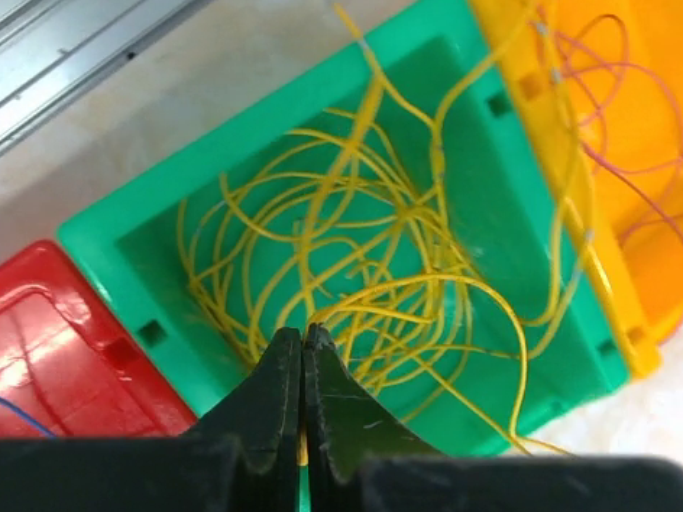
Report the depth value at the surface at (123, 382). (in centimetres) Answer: Roughly 14.4 centimetres from the viewpoint.
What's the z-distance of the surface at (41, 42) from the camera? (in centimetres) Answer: Its depth is about 21.7 centimetres.
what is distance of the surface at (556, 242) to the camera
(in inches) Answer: 6.8 inches, roughly.
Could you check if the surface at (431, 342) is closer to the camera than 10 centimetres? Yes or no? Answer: No
